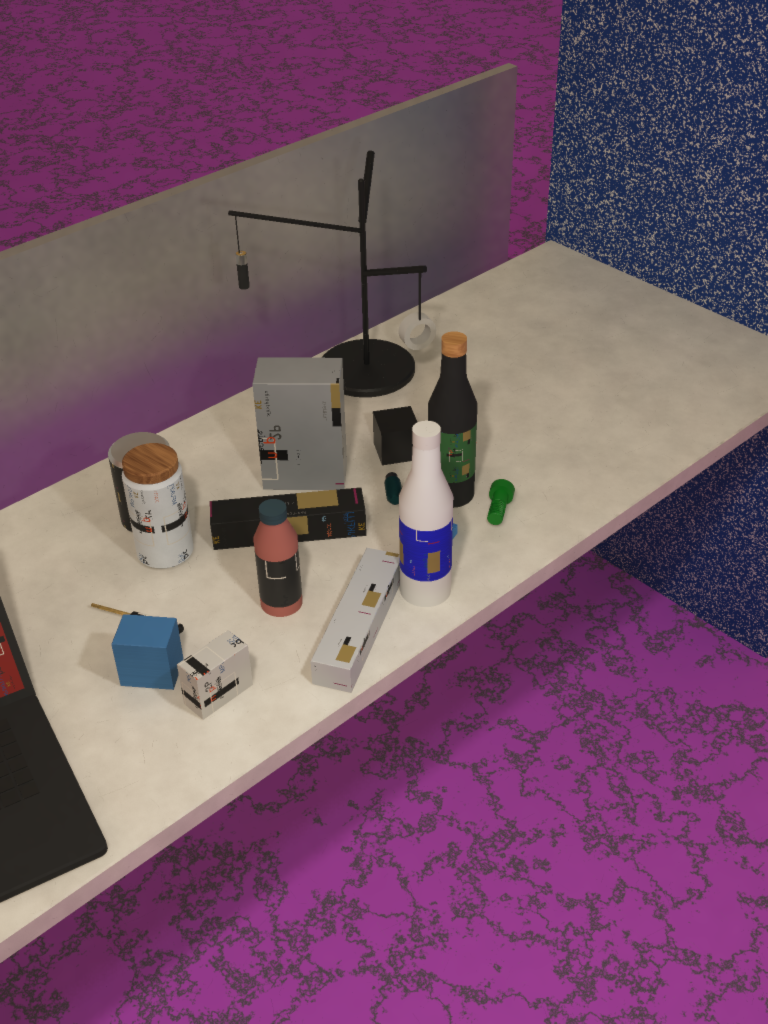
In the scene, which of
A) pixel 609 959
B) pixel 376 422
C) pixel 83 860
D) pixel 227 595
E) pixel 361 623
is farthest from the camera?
pixel 609 959

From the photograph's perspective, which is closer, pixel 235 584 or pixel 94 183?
pixel 235 584

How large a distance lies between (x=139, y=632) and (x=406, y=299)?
98.1 cm

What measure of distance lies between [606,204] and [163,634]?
43.17 inches

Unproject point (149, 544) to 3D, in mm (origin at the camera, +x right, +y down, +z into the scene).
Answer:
(-276, 38, 1457)

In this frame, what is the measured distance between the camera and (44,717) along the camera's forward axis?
4.243ft

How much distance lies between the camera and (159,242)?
169.6 cm

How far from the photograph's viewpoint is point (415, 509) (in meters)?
1.341

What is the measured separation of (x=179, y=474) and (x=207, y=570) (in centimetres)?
13.0

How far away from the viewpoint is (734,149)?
5.796 feet

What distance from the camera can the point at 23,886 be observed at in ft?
3.736

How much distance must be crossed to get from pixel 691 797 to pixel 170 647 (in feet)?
3.308

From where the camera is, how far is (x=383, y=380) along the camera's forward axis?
69.60 inches

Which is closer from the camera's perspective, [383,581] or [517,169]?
[383,581]

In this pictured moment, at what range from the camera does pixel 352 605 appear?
1.379m

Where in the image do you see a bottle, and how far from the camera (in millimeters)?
(455, 418), 1479 millimeters

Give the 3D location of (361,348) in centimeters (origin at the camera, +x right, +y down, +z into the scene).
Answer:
(-3.3, -24.2, 183.5)

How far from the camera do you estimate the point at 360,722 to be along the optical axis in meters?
2.087
